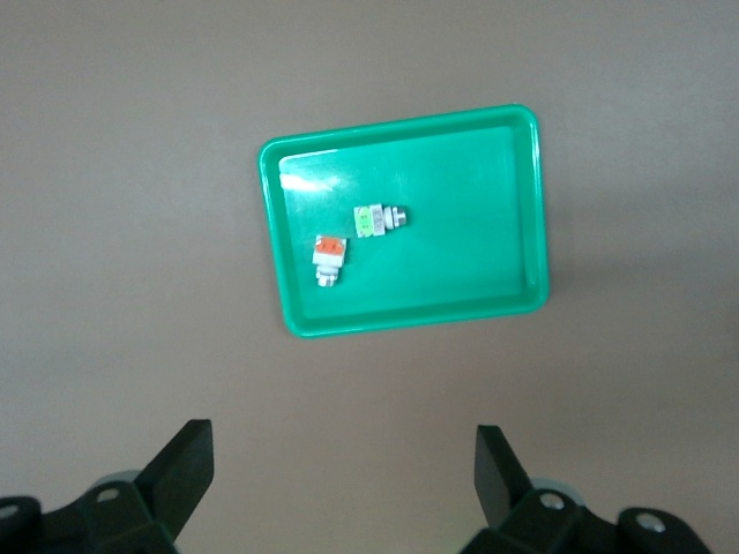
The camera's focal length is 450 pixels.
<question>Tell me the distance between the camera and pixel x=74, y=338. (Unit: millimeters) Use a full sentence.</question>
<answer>From the look of it, pixel x=74, y=338 is 611 millimetres from the camera.</answer>
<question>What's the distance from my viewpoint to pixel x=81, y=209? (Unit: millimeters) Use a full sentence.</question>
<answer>Pixel x=81, y=209 lies at roughly 578 millimetres from the camera.</answer>
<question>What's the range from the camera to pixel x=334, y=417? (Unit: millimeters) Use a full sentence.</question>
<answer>From where the picture was taken, pixel x=334, y=417 is about 624 millimetres away.</answer>
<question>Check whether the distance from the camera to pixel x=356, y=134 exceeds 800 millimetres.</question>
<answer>No</answer>
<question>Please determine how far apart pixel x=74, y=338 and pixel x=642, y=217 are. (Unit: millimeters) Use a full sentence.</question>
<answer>Pixel x=74, y=338 and pixel x=642, y=217 sit about 772 millimetres from each other.</answer>
